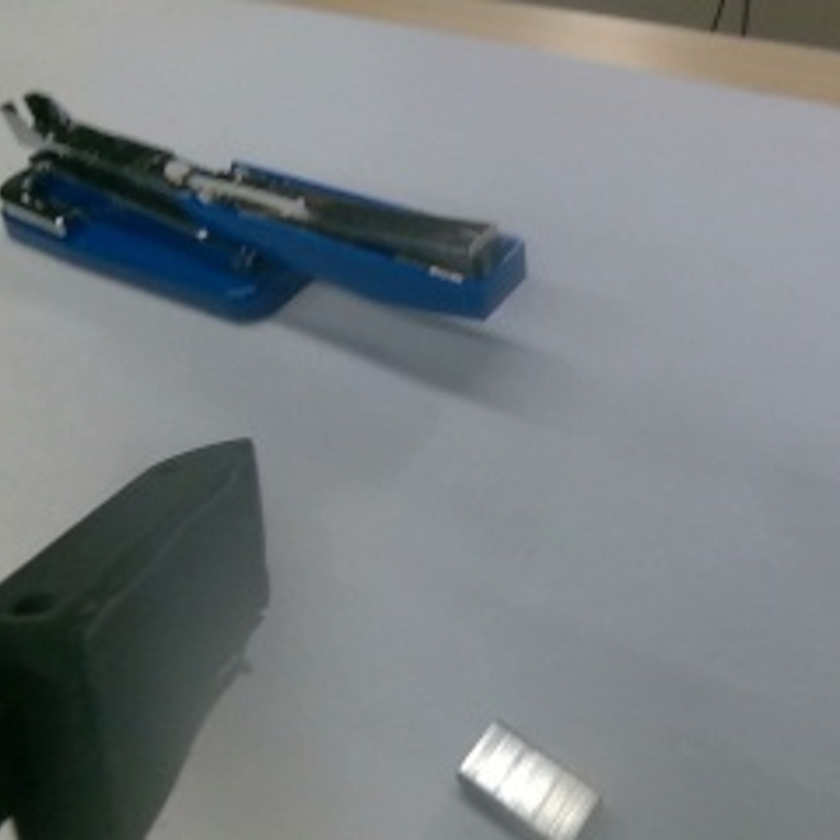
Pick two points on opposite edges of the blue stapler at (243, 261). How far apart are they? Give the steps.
Actual span ~ 4.7 cm
Edge pixels: (227, 317), (269, 172)
Apparent span = sqrt((269 - 227)**2 + (317 - 172)**2) = 151 px
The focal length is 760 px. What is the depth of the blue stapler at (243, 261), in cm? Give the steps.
Distance from the camera = focal length * actual span / apparent span = 760 * 4.7 / 151 = 23.7 cm
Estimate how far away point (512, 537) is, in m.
0.182
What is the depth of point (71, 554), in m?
0.066
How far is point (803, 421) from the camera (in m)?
0.199
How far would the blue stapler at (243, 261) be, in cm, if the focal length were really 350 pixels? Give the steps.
Distance from the camera = focal length * actual span / apparent span = 350 * 4.7 / 151 = 10.9 cm
